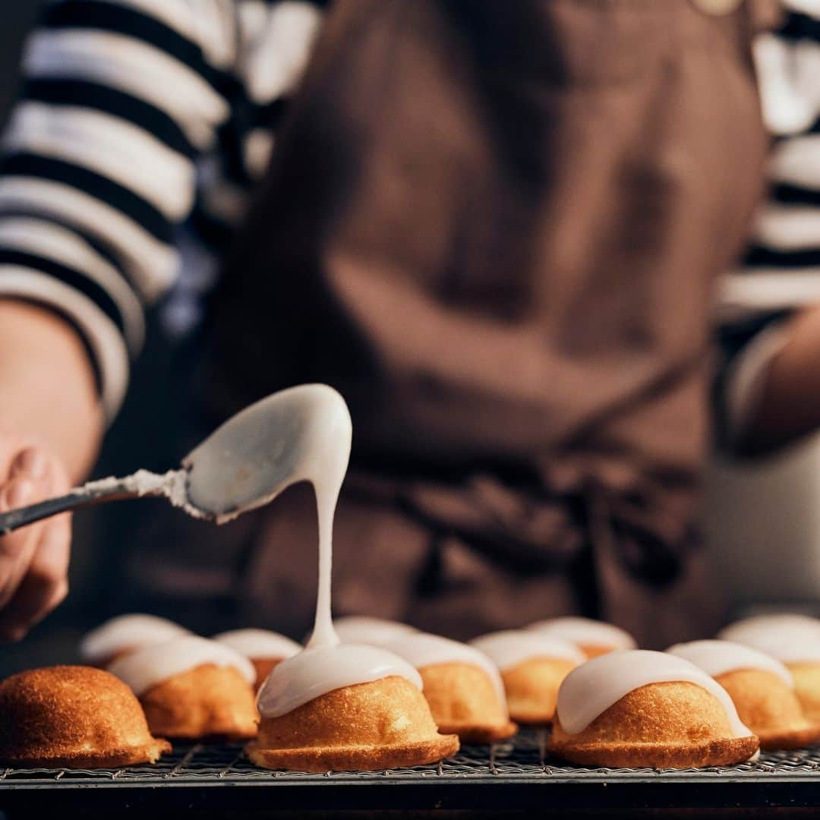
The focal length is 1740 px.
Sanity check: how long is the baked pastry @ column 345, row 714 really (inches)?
My estimate is 2.6 in.
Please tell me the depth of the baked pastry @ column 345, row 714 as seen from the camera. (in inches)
About 22.9 in.
